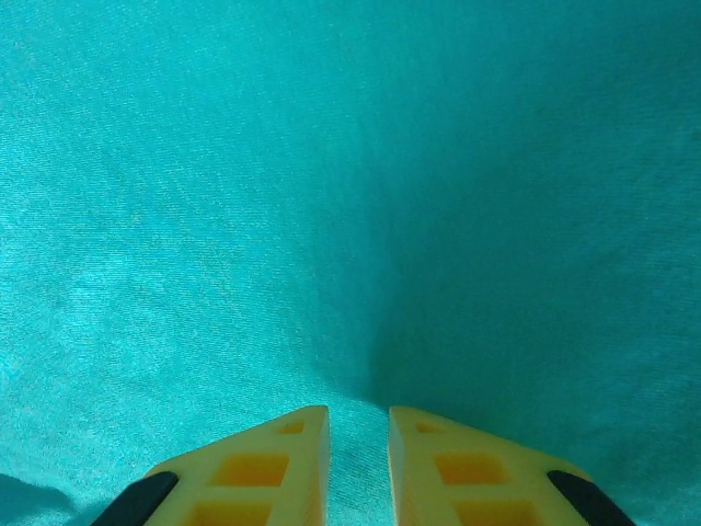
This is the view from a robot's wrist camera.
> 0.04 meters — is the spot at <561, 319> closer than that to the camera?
No.
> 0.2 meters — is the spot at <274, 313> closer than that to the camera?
Yes.
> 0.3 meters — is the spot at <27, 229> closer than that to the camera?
Yes.
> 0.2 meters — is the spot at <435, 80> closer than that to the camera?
Yes.
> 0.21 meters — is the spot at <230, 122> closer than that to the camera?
Yes.
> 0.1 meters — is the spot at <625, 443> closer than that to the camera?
Yes.
